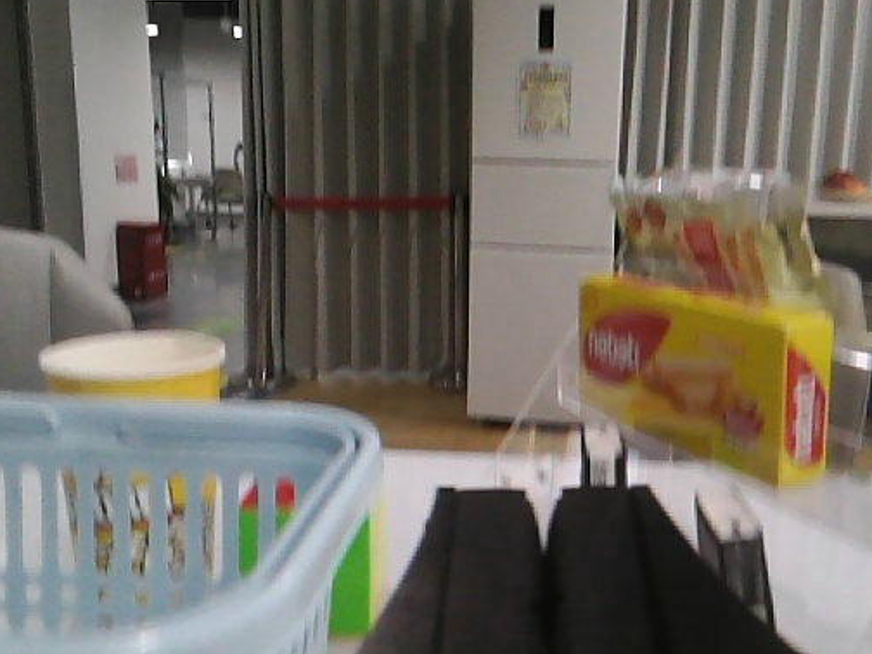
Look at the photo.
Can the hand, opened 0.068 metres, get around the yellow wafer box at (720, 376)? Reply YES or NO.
NO

